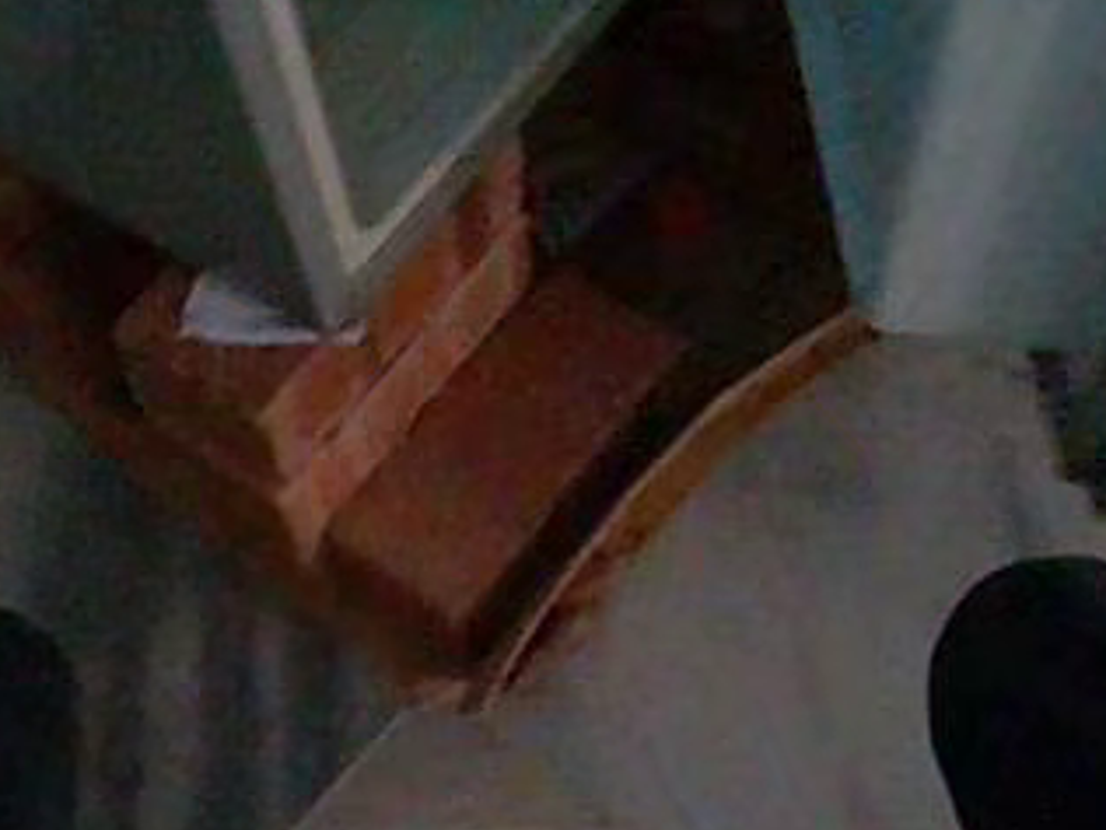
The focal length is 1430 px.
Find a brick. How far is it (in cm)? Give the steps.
Location: (512, 450)
Endpoints: (434, 401), (575, 510)
Size in pixels = sqrt((575 - 434)^2 + (510 - 401)^2) = 178 px
Actual size: about 9.3 cm
Depth = focal length * actual size / size in pixels = 1430 * 9.3 / 178 = 74.7 cm
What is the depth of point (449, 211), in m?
0.635
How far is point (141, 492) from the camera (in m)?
0.831
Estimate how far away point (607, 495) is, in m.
0.710
